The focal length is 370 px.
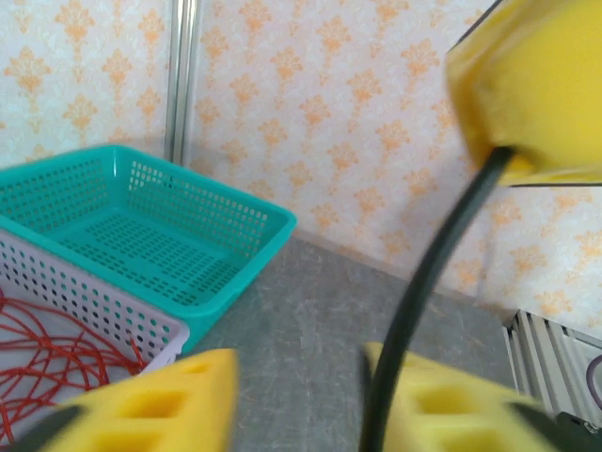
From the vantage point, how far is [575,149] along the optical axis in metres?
0.048

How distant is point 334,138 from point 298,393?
1.397ft

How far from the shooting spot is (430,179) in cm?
62.5

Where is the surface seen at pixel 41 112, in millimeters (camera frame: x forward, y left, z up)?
(494, 343, 154)

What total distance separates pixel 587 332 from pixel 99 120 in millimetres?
888

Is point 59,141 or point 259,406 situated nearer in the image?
point 259,406

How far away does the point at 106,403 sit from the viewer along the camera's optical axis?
0.065 metres

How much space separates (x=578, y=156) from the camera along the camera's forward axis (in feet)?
0.159

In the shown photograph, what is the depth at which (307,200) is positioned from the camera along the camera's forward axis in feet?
2.378

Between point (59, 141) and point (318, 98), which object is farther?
point (318, 98)

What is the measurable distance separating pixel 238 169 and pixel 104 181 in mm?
251

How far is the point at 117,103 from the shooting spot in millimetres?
604

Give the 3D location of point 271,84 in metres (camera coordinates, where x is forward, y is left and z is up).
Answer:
(0.658, 0.045, 0.254)

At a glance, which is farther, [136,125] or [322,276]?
[136,125]

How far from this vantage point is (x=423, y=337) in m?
0.536

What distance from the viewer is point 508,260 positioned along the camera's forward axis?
62.9 centimetres

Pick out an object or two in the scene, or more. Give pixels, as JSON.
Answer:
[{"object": "black strand", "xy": [423, 283]}]

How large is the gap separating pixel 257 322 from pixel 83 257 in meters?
0.223
